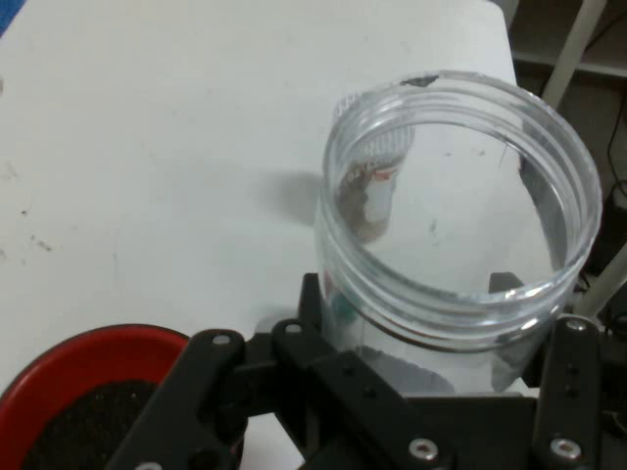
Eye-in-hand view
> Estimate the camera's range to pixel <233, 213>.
55.1 cm
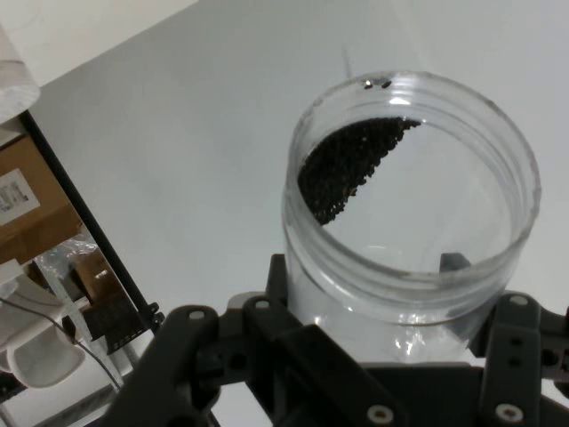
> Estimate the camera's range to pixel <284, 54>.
95.1 cm
